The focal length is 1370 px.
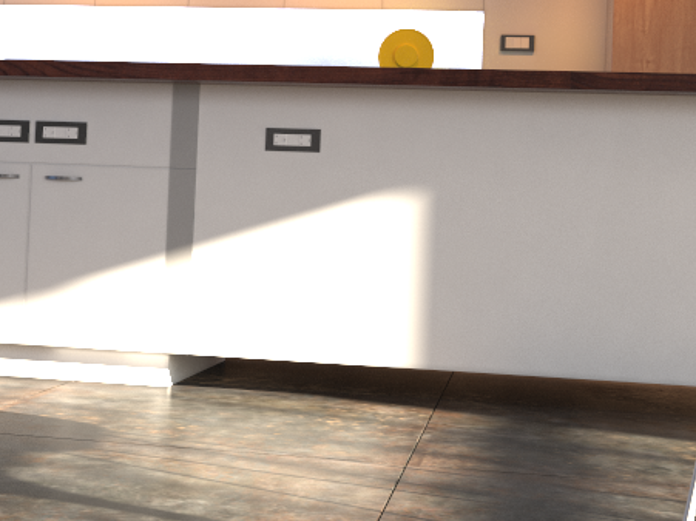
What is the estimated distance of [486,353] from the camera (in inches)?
155

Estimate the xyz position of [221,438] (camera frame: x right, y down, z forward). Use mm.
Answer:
(-301, 422, 3254)

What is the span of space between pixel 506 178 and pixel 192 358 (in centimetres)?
121

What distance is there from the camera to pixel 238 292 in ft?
13.2

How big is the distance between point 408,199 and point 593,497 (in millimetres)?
1362

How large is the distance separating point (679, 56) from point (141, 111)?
2774 millimetres

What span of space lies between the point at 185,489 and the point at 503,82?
1.64 m

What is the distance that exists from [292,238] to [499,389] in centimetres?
93

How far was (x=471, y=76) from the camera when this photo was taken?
3794mm

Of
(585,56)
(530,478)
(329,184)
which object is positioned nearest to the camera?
(530,478)

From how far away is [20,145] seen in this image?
13.4 ft

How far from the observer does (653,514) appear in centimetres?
266

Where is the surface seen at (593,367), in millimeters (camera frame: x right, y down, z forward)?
(685, 298, 3896)

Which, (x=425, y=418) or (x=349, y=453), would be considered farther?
(x=425, y=418)

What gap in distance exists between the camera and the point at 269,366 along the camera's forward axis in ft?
15.7

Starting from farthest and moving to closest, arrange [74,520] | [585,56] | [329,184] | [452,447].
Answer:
[585,56]
[329,184]
[452,447]
[74,520]

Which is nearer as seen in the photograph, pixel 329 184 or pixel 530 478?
pixel 530 478

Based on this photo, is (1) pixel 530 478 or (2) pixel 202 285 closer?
(1) pixel 530 478

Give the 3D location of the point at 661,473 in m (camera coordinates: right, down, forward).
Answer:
(0.69, 0.47, 3.09)

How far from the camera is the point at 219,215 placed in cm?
402

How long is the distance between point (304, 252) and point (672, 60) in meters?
2.56

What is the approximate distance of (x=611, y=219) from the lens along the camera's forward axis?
3876 millimetres

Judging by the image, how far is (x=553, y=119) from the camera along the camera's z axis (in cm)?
389
